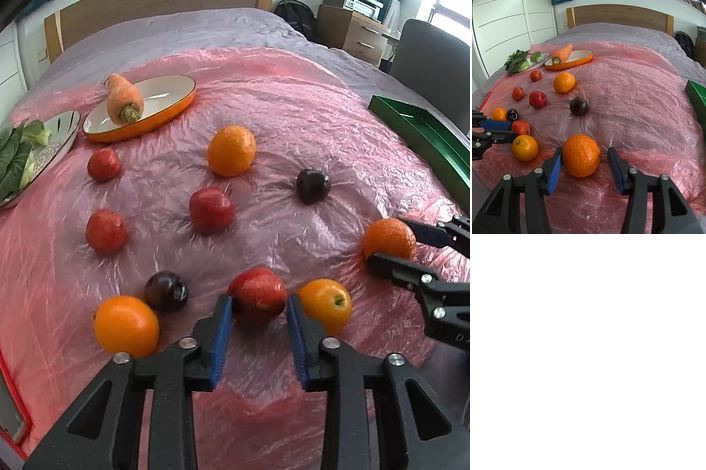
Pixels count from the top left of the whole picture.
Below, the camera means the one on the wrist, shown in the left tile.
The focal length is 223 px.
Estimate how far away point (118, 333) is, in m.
0.095
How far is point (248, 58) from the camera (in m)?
0.290
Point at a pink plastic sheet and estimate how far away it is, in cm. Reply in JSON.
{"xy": [292, 108], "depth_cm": 23.5}
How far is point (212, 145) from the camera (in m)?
0.163
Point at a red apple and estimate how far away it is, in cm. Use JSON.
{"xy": [258, 294], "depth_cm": 11.8}
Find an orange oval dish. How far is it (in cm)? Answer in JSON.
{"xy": [169, 108], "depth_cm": 20.5}
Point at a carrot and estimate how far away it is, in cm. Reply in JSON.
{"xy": [124, 98], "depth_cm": 18.2}
